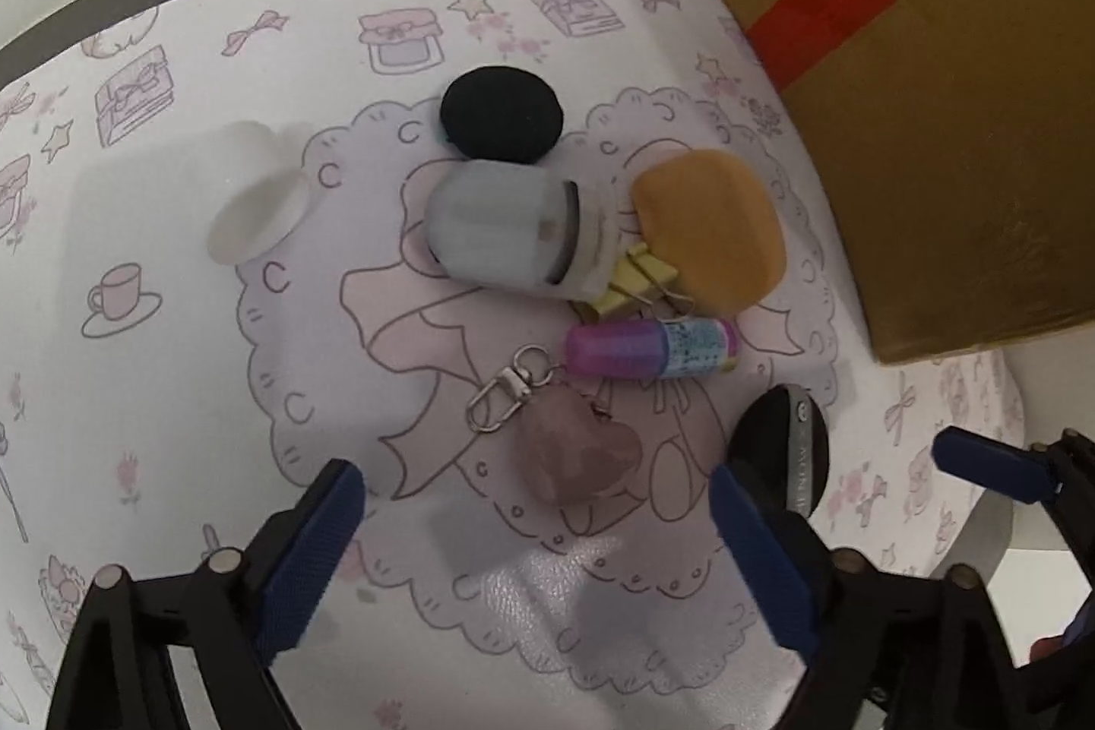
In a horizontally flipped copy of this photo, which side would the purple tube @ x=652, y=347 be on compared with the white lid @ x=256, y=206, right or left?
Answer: Left
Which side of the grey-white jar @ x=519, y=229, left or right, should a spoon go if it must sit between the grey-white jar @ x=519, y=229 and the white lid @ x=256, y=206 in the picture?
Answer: Left
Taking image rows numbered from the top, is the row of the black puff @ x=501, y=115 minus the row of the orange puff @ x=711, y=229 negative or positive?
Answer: Negative
